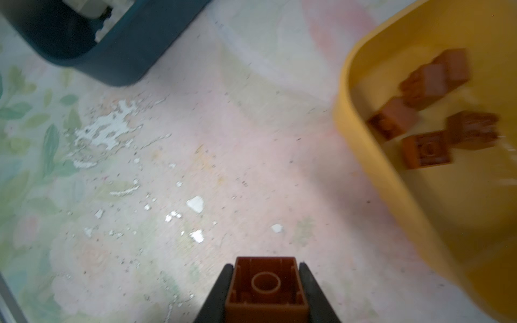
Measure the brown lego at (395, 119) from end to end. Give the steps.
True size ≈ 3.2 cm
Opposite edges: (382, 106), (406, 131)
Apparent size = √((406 − 382)² + (131 − 106)²) = 35 px
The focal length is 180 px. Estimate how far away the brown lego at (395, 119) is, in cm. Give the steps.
Depth = focal length × true size / apparent size = 180 × 3.2 / 35 = 16.5 cm
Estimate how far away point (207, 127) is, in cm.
22.9
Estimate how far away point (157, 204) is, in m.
0.22
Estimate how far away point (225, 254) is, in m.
0.21
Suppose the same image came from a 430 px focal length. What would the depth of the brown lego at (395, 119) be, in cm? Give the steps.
Depth = focal length × true size / apparent size = 430 × 3.2 / 35 = 39.3 cm
